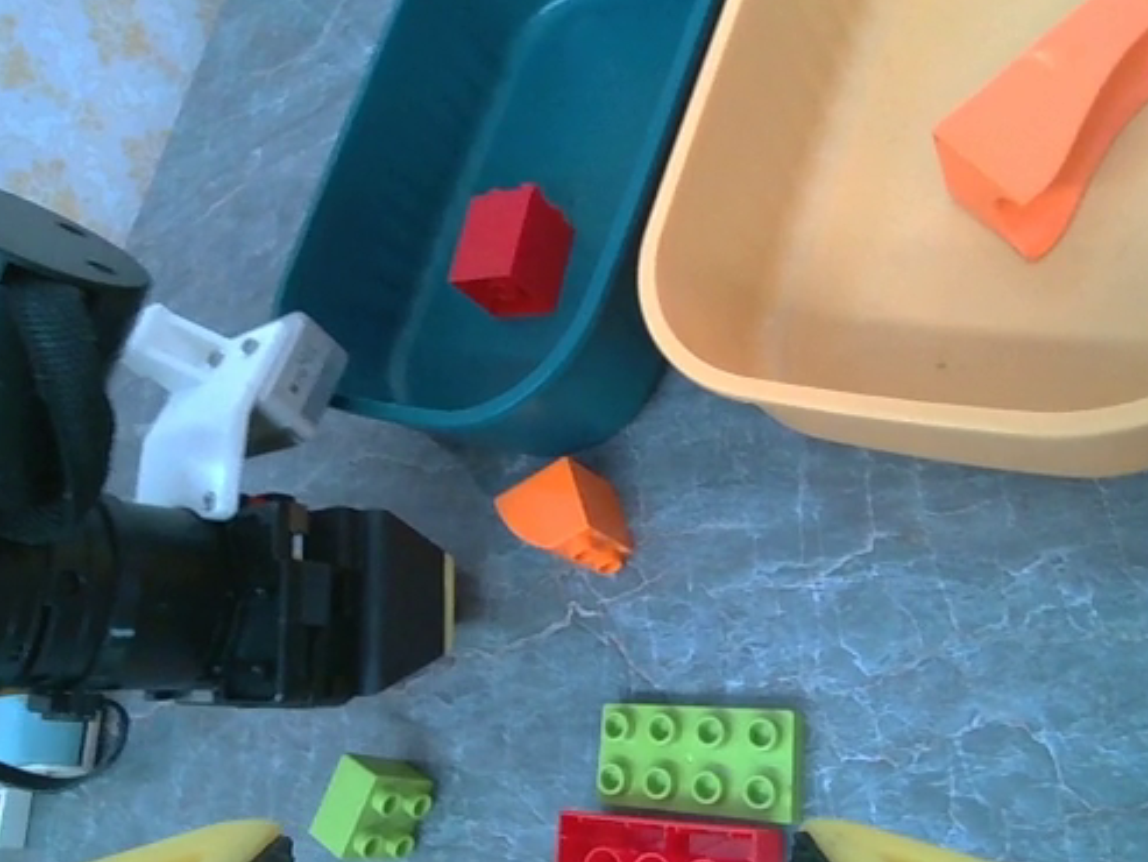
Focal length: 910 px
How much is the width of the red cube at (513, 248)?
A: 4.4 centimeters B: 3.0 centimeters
A: 4.4 centimeters
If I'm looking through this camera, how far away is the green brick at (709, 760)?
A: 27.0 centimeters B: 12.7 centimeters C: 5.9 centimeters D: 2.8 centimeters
A: 27.0 centimeters
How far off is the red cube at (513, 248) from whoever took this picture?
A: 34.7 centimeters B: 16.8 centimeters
A: 34.7 centimeters
